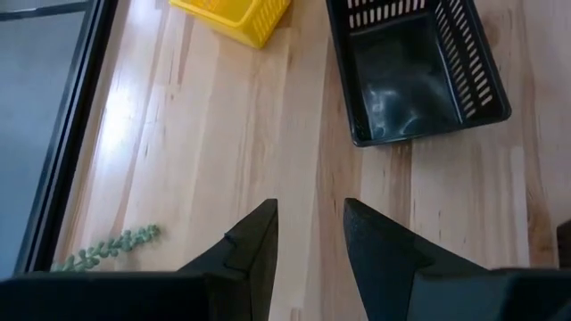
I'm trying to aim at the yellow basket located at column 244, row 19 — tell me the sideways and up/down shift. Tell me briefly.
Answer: Move 2.1 inches left and 3.7 inches up.
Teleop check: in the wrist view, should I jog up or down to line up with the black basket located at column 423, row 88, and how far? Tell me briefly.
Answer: Estimate: 1.1 inches up.
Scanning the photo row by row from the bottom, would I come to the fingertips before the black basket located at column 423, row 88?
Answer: Yes.
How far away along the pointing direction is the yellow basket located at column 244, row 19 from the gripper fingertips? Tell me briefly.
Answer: Roughly 8.8 inches.
